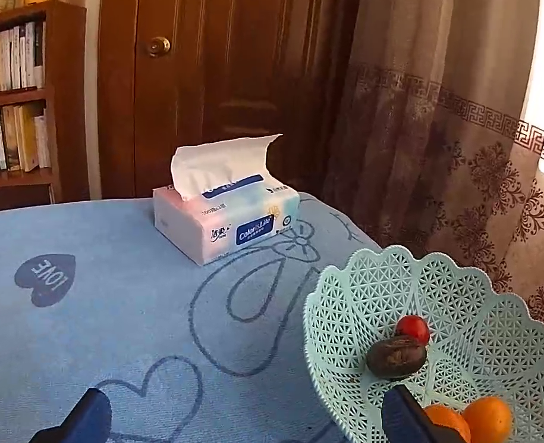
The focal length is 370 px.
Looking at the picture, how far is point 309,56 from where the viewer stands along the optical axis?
3.656 feet

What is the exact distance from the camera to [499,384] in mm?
229

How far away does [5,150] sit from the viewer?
0.924 metres

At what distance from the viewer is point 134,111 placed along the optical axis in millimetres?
1116

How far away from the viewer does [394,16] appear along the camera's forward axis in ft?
2.454

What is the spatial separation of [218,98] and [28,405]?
1100mm

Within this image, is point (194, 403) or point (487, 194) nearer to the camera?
point (194, 403)

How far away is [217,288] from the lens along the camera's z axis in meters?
0.299

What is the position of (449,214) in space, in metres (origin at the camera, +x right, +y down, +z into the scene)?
(0.432, -0.032, 0.823)

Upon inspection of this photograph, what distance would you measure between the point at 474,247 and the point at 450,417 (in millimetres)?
691

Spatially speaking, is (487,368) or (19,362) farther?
(487,368)

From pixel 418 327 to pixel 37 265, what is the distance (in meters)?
0.336

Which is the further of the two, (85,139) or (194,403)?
(85,139)

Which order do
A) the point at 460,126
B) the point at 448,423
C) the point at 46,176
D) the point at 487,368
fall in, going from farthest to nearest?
1. the point at 46,176
2. the point at 460,126
3. the point at 487,368
4. the point at 448,423

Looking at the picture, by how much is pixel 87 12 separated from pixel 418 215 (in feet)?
3.775

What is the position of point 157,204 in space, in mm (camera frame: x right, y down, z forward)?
(-116, -19, 361)

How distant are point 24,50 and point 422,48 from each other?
3.425ft

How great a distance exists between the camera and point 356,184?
3.070ft

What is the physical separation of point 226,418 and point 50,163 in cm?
105.1

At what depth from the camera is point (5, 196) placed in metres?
0.984

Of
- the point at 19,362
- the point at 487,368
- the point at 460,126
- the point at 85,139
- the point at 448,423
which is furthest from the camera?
the point at 85,139

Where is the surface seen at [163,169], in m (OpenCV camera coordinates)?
(-0.368, -0.187, 1.216)

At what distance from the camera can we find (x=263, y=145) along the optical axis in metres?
0.386
